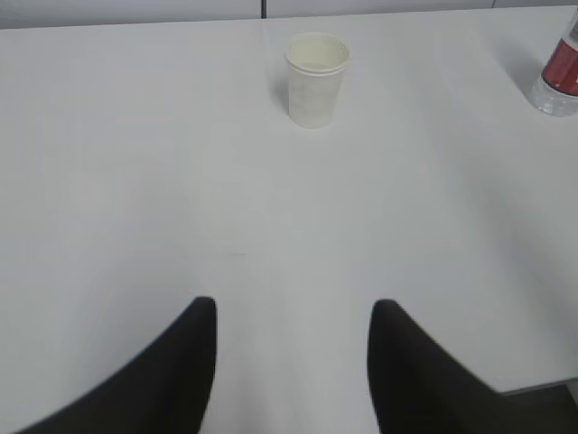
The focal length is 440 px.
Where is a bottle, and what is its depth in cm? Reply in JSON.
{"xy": [554, 90], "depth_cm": 51.8}
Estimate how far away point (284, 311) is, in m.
0.367
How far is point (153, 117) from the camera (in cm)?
51.6
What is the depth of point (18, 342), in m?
0.342
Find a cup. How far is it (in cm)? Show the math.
Position in the image: (316, 54)
Edge pixels: (297, 124), (324, 32)
Size in pixels = √((324 − 297)² + (124 − 32)²) = 96 px
True size ≈ 10.3 cm
Depth = focal length × true size ÷ size in pixels = 440 × 10.3 ÷ 96 = 47.2 cm
